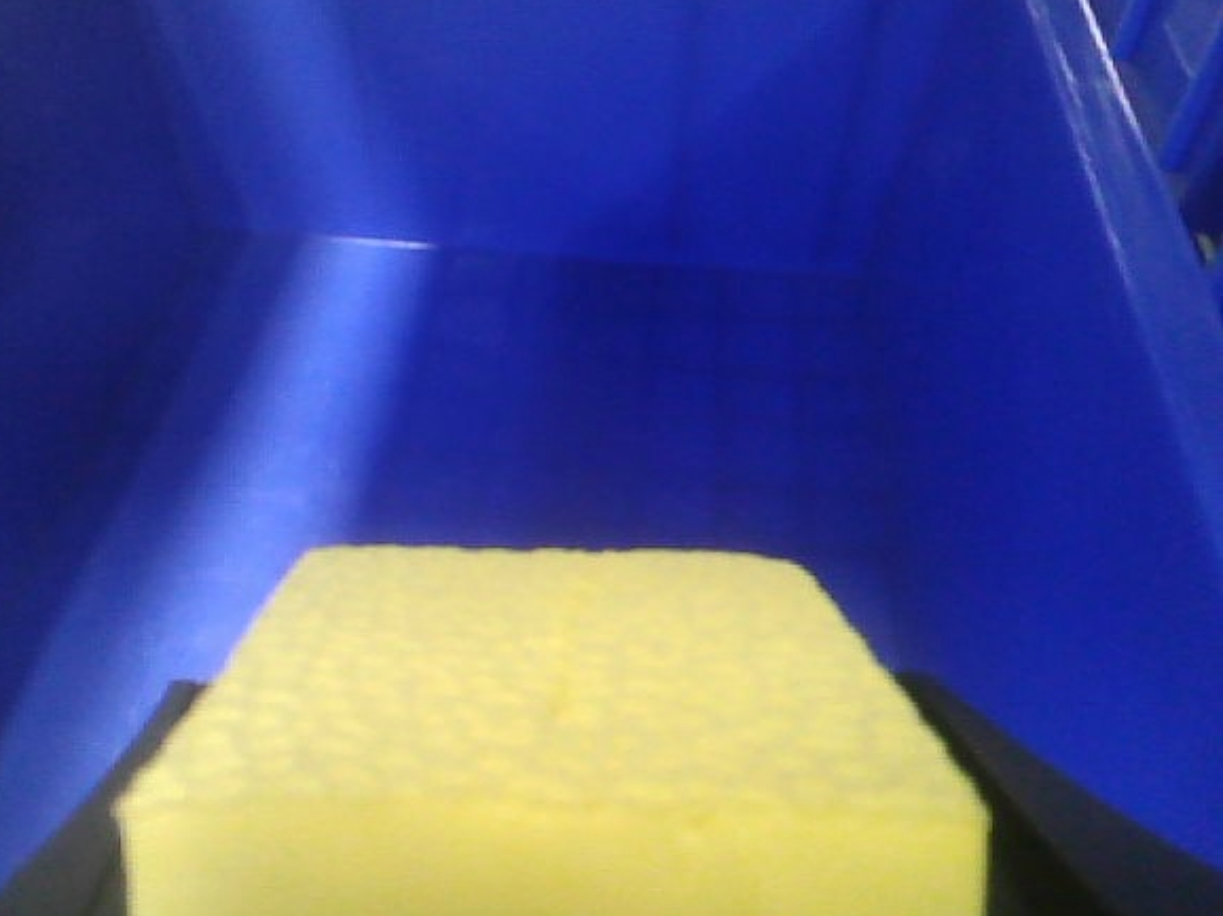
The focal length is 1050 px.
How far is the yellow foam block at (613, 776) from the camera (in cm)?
7.6
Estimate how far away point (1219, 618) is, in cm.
18.7
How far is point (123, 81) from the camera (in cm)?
41.3
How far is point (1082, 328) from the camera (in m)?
0.251
